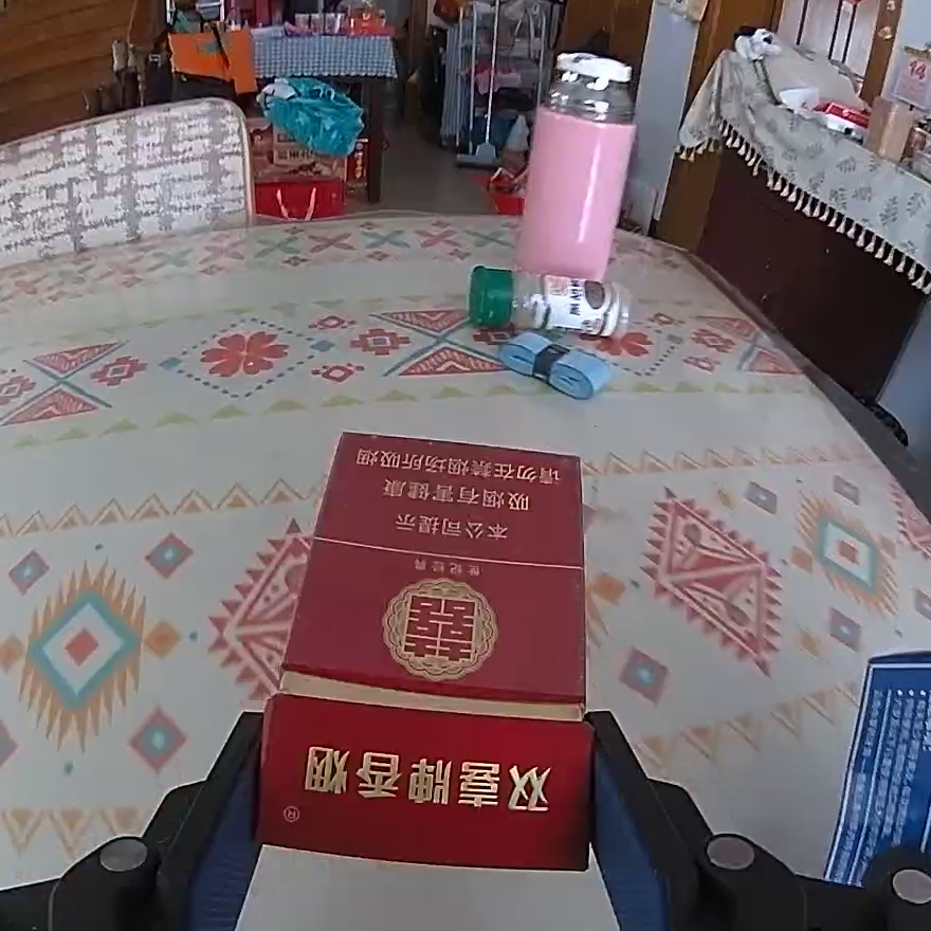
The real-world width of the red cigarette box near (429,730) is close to 53 millimetres.
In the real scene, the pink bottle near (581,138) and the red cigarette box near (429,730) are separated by 402 millimetres, point to point.
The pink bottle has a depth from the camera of 351 millimetres.
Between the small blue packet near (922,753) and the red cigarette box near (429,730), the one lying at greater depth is the small blue packet.
